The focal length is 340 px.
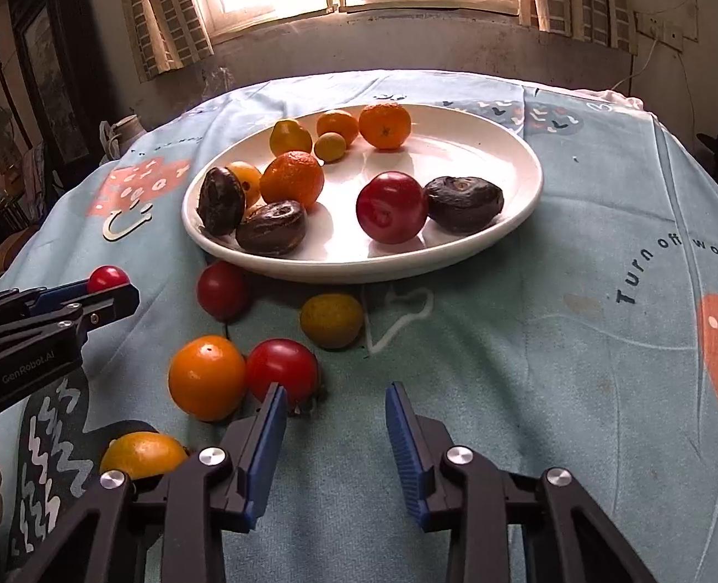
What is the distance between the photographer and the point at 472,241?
5.56 inches

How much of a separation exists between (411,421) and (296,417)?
5.9 cm

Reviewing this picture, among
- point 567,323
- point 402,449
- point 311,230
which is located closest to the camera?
point 402,449

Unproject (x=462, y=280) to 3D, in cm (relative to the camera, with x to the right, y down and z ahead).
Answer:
(5.3, -0.6, 16.9)

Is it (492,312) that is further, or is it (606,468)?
(492,312)

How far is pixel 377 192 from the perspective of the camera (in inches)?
6.62

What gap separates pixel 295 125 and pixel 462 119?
0.488ft

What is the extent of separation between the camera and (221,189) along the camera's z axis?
17.6cm

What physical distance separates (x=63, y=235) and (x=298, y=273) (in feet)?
1.140

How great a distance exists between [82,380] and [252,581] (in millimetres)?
159

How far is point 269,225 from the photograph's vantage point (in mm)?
177

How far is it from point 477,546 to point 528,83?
63.3cm

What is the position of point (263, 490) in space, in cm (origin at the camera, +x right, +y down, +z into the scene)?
(-2.4, 5.2, 7.6)

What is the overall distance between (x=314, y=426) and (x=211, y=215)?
0.131m

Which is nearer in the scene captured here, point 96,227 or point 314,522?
point 314,522

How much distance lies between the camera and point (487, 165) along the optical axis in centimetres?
24.1

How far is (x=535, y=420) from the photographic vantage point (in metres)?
0.112

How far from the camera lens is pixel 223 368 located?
0.408ft

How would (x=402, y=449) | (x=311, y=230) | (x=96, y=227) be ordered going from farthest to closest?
1. (x=96, y=227)
2. (x=311, y=230)
3. (x=402, y=449)

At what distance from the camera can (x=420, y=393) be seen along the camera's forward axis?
13.2 centimetres

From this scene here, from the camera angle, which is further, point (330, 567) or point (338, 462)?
point (338, 462)

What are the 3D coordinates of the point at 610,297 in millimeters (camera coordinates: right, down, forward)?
(135, 2, 146)

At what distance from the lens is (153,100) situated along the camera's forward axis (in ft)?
3.612
